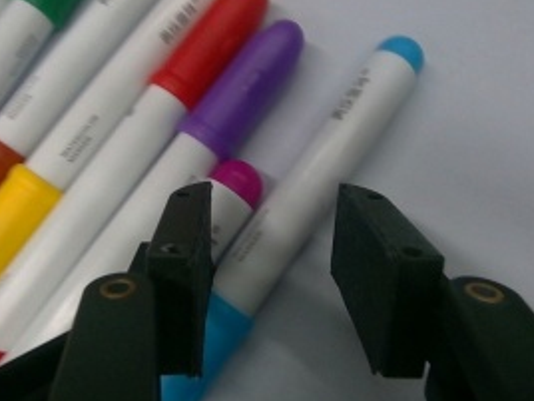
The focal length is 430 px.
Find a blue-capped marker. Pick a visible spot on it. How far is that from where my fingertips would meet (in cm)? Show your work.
Where the fingertips would meet: pixel (265, 210), depth ≈ 11.2 cm
Blue-capped marker: pixel (293, 210), depth ≈ 11.5 cm
Forward = object depth - fingertip depth = 11.5 - 11.2 = 0.3 cm
Right of the fingertips ≈ 0.8 cm
Down from the fingertips ≈ 0.0 cm
Distance = √(forward² + right² + down²) = √(0.3² + 0.8² + 0.0²) = 0.9 cm
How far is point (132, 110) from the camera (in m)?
0.128
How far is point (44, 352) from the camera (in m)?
0.063
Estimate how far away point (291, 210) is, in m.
0.115
